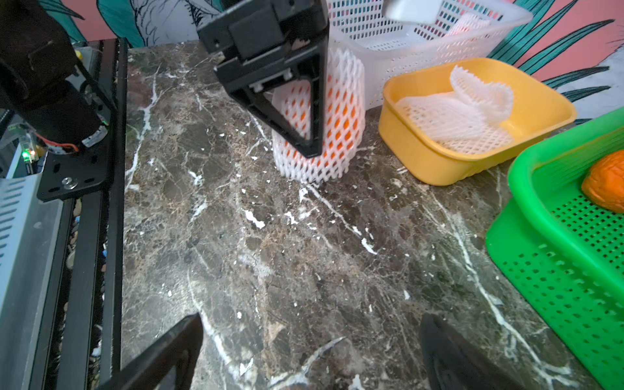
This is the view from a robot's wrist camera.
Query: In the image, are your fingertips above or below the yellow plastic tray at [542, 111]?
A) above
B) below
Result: B
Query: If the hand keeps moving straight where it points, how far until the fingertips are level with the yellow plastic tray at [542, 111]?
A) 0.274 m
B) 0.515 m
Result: A
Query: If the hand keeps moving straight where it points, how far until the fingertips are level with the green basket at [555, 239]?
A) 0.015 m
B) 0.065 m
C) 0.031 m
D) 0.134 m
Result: B
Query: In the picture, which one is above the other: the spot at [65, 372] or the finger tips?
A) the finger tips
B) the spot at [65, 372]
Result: A
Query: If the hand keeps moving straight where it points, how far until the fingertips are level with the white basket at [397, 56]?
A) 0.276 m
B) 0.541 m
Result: A
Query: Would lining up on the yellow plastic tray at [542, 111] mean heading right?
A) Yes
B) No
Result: A
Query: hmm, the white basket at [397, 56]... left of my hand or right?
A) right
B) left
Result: A
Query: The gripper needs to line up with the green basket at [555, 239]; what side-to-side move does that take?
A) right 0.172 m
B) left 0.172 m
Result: A
